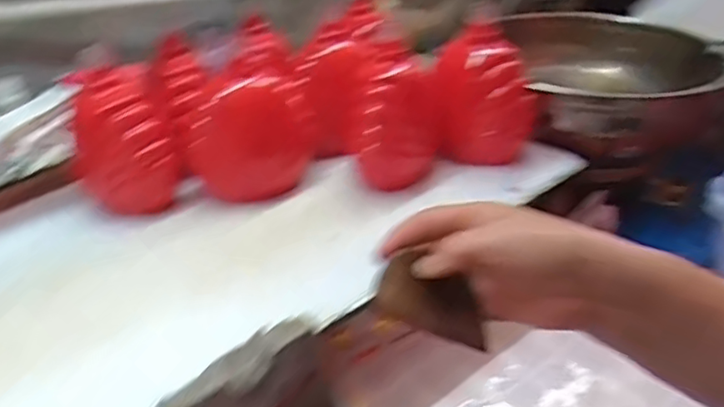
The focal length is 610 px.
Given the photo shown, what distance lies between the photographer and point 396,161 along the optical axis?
65.1cm

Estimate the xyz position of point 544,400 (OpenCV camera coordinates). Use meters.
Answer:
(0.172, 0.186, 0.577)

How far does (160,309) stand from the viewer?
21.88 inches

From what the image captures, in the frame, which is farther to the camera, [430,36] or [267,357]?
[430,36]

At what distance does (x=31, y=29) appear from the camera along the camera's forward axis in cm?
85.5

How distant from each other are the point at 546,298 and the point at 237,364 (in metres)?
0.213

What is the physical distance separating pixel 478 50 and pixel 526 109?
101 millimetres

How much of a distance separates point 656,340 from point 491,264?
0.104 meters

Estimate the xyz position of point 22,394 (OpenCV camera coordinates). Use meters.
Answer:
(-0.273, 0.154, 0.490)

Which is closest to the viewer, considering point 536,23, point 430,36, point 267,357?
point 267,357

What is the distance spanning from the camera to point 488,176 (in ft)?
2.262

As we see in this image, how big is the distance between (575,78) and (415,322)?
2.717 ft

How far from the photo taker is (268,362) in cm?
42.4

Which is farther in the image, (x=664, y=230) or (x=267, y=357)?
(x=664, y=230)

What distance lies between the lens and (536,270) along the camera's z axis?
355 millimetres

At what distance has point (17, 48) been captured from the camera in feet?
2.798

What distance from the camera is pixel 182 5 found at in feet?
3.283

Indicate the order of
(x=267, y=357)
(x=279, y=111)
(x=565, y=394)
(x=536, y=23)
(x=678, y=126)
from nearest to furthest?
(x=267, y=357), (x=565, y=394), (x=279, y=111), (x=678, y=126), (x=536, y=23)

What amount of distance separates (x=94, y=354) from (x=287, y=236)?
0.197m

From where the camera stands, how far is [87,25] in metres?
0.914

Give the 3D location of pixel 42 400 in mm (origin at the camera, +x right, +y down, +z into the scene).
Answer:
(-259, 160, 494)

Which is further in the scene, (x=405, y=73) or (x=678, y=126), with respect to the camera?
(x=678, y=126)
